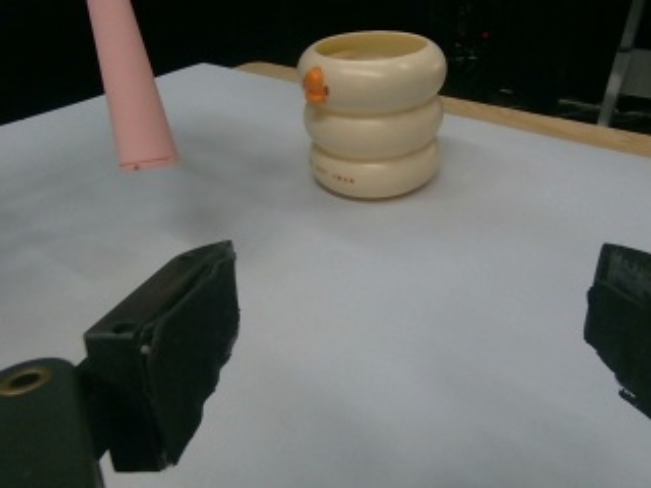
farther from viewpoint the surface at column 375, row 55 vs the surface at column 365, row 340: The surface at column 375, row 55.
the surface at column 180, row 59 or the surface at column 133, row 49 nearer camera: The surface at column 133, row 49.
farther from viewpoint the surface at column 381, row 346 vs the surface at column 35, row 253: The surface at column 35, row 253.
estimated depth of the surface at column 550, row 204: 298mm.
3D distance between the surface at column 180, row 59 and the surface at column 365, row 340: 829mm.
